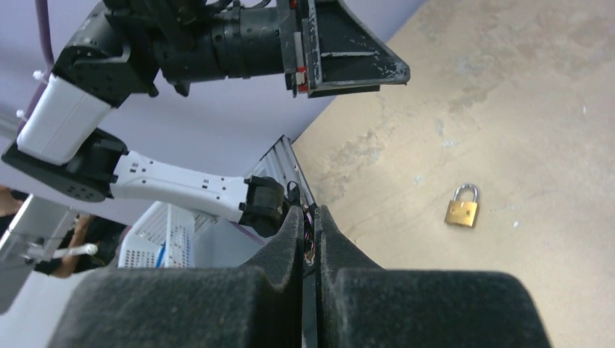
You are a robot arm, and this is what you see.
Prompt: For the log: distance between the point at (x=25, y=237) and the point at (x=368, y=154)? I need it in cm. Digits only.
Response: 109.7

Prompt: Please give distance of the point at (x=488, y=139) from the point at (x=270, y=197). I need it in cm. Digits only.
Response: 33.4

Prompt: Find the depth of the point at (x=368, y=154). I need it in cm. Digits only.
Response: 58.4

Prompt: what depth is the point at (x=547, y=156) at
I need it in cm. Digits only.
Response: 37.0

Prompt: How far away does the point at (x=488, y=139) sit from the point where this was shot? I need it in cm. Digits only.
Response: 43.2

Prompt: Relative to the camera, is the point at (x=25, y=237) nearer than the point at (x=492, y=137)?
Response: No.

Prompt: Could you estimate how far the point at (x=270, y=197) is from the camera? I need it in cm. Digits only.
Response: 51.8

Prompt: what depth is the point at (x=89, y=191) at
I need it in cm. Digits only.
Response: 43.4

